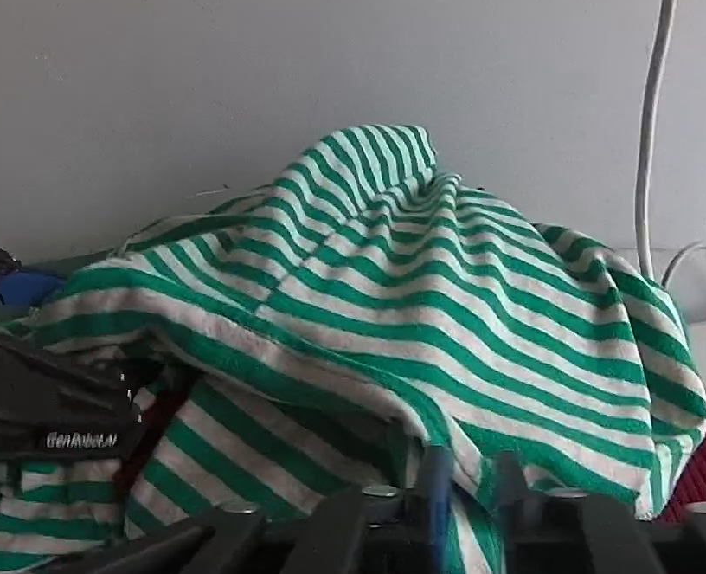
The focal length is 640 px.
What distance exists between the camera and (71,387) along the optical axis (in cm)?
23.5

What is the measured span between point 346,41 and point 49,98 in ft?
0.828

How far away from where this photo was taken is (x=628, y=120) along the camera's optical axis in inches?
17.29

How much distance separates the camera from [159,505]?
0.232 metres

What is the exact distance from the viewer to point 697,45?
395 millimetres

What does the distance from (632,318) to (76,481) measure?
10.26 inches

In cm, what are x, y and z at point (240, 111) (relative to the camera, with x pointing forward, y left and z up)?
(47.2, 8.8, 13.2)

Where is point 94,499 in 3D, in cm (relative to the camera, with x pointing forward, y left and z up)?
(25.7, 11.7, -9.0)

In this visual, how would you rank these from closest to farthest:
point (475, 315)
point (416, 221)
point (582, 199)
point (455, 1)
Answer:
1. point (475, 315)
2. point (416, 221)
3. point (455, 1)
4. point (582, 199)

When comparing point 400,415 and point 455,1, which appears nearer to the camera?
point 400,415

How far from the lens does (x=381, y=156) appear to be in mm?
334

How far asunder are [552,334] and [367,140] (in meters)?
0.146

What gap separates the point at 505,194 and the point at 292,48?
0.199 meters

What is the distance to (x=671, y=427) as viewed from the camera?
24.0 cm

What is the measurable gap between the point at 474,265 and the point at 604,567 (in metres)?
0.207

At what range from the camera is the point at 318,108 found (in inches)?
18.32

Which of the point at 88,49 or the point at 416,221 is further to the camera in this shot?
the point at 88,49

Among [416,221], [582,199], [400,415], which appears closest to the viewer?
[400,415]

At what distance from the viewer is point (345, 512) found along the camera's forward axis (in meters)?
0.089

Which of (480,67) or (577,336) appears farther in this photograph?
(480,67)

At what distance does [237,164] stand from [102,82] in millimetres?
131

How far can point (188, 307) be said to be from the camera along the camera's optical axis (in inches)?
9.61

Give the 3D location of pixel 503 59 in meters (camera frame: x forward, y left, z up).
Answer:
(0.426, -0.102, 0.162)
